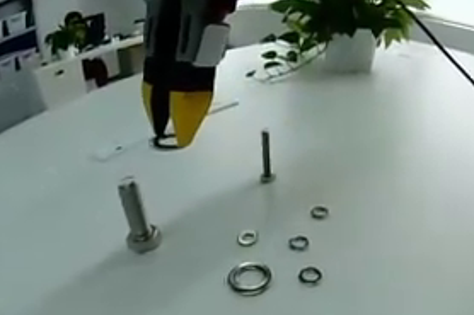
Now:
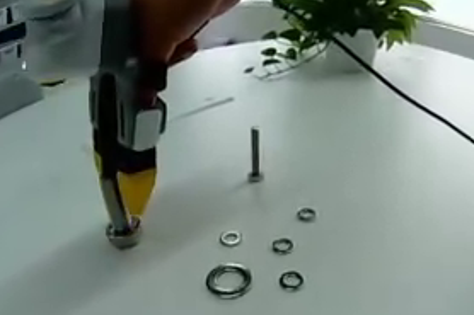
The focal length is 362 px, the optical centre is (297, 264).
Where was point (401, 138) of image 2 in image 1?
[404, 135]
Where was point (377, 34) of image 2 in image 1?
[376, 33]
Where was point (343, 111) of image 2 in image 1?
[346, 111]
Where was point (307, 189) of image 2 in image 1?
[318, 188]
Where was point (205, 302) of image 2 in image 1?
[226, 300]
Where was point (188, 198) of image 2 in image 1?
[203, 201]
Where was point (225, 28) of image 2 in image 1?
hidden
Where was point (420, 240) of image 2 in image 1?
[429, 234]
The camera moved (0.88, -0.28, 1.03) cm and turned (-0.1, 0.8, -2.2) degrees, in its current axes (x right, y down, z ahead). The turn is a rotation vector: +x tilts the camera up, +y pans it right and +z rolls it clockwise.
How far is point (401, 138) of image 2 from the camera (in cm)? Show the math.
Same point in image 1: (404, 135)
Lens distortion: too large to triangulate
Depth ≈ 50.9 cm
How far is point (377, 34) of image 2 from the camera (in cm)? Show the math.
Same point in image 1: (376, 33)
Lens distortion: too large to triangulate
Depth ≈ 78.6 cm
